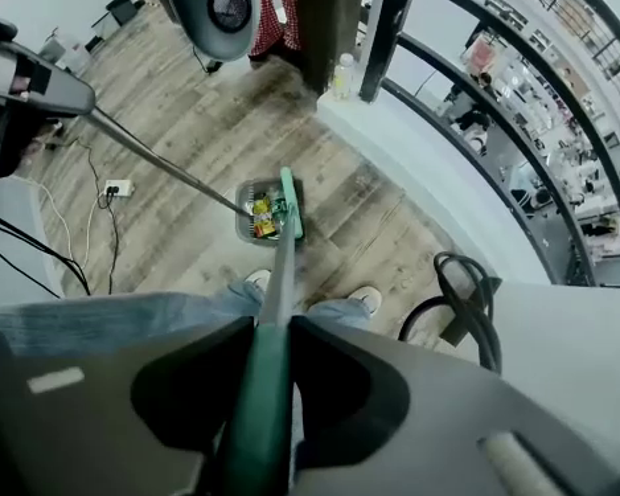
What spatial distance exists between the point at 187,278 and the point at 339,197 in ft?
2.217

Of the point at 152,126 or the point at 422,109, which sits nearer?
the point at 422,109

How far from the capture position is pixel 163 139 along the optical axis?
2.344 feet

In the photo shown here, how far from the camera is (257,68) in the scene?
0.734 metres

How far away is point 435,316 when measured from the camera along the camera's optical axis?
731mm

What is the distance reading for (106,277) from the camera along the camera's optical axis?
0.694 metres

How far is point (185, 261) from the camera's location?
2.327ft

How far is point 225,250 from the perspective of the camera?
71.5cm

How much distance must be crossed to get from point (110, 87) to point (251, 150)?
1.378 m

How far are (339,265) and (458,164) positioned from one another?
1.934 feet

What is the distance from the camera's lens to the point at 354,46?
0.497 metres

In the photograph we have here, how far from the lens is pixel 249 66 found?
733mm

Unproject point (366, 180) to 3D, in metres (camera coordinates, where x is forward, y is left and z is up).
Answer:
(0.735, -0.222, 0.252)

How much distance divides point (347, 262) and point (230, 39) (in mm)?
865

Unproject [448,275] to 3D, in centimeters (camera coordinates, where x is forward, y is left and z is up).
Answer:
(73.6, -54.8, -11.9)

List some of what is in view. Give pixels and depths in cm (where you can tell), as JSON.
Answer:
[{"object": "green broom handle", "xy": [270, 320]}, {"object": "wood floor", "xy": [183, 134], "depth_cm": 71.8}, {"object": "dustpan", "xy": [245, 196], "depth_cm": 71.6}]

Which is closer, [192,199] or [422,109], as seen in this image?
[422,109]
